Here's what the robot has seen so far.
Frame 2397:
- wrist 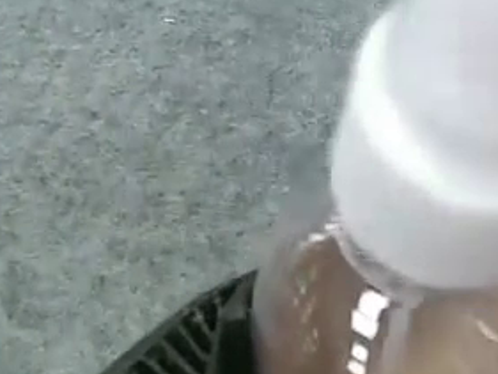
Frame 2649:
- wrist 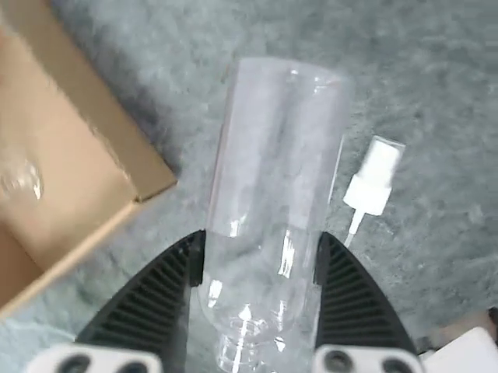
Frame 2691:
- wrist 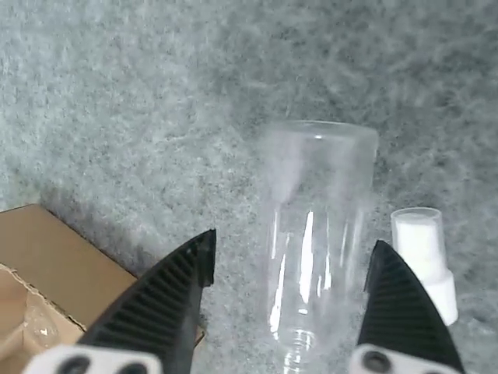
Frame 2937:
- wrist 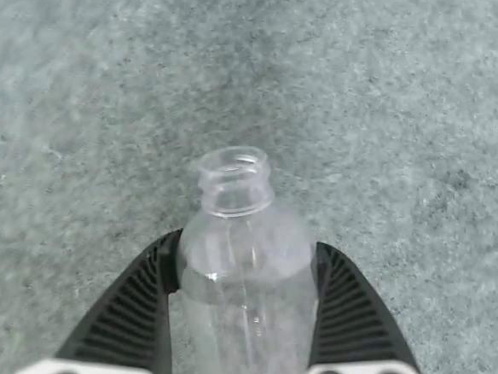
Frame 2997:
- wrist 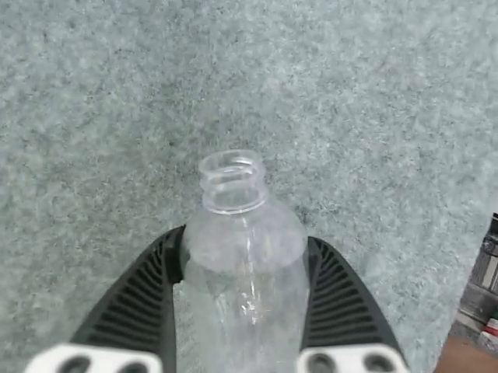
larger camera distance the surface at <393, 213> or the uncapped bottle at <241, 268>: The surface at <393, 213>
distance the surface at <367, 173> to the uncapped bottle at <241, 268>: 12 cm
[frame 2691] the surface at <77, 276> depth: 20 cm
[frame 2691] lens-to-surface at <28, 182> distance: 26 cm
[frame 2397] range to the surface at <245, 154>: 25 cm
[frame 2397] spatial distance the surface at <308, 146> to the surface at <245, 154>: 2 cm
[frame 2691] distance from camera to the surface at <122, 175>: 22 cm
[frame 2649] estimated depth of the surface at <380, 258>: 22 cm
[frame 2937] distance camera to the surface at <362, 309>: 10 cm
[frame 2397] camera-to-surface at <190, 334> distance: 11 cm
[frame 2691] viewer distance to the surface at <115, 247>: 23 cm
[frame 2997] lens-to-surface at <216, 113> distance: 20 cm
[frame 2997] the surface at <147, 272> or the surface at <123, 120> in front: The surface at <147, 272>
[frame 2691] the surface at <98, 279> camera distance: 21 cm
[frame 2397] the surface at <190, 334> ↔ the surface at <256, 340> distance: 1 cm
